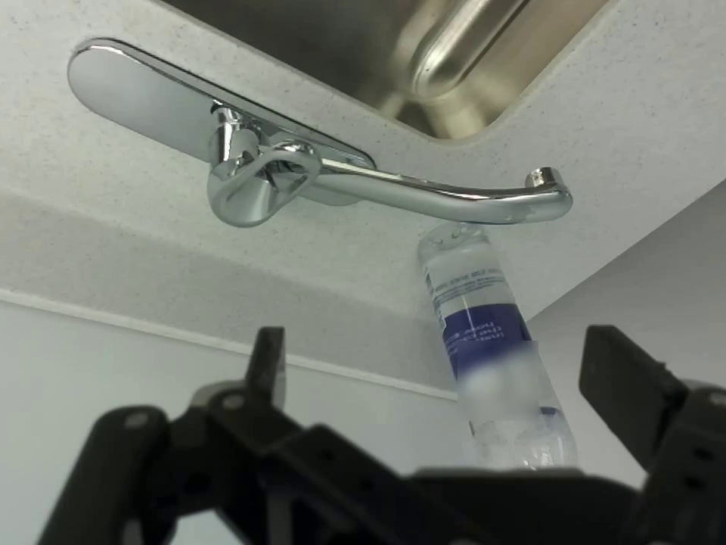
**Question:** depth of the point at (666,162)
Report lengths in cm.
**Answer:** 53.8 cm

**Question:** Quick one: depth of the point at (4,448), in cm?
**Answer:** 34.2 cm

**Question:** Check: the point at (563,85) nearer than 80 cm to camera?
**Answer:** Yes

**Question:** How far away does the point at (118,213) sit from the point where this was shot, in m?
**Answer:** 0.479 m

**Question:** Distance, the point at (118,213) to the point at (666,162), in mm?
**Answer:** 504 mm

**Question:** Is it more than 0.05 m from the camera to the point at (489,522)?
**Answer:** Yes

